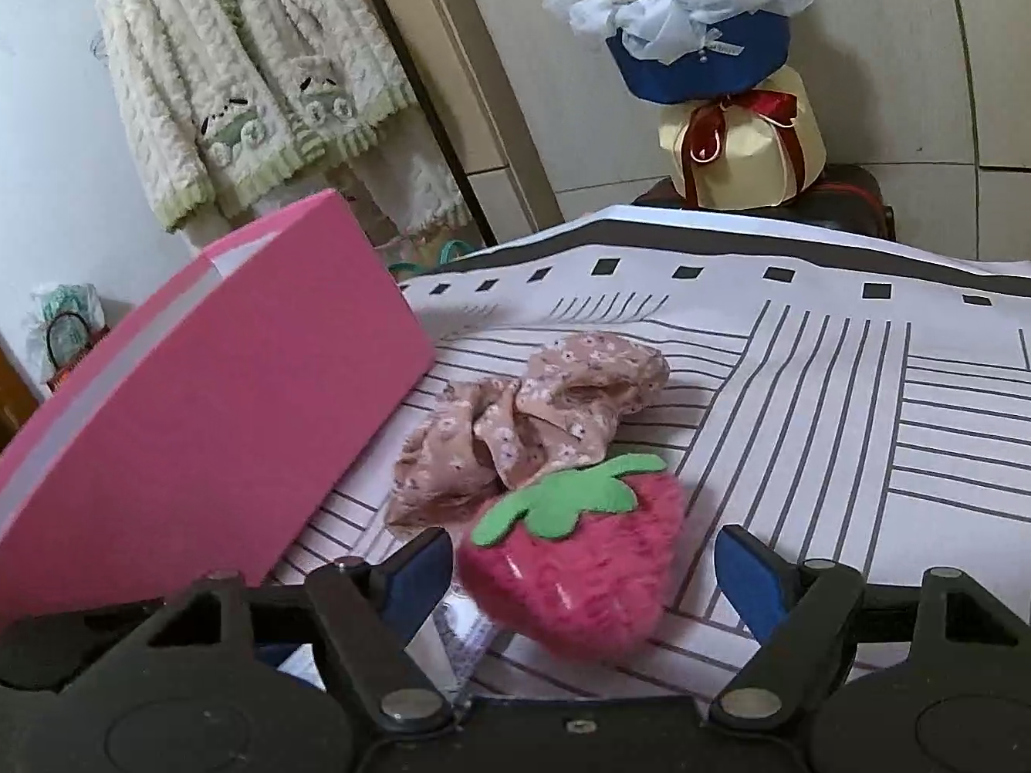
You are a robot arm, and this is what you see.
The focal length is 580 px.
will need to grip the plush strawberry seen at (568, 561), how wide is it
In mm, please. Answer: 51 mm
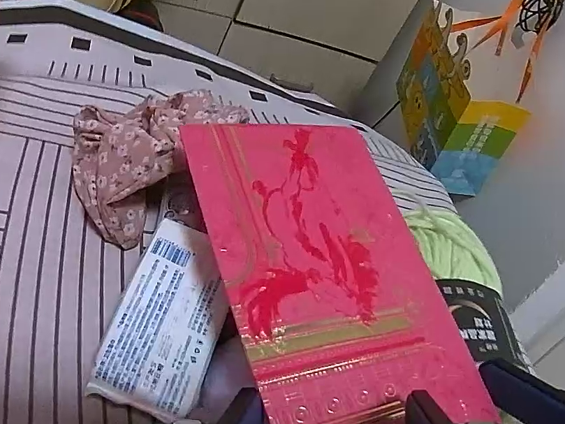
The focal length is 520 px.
will need to grip the white packet seen at (159, 342), how wide is it
In mm, please. Answer: 40 mm
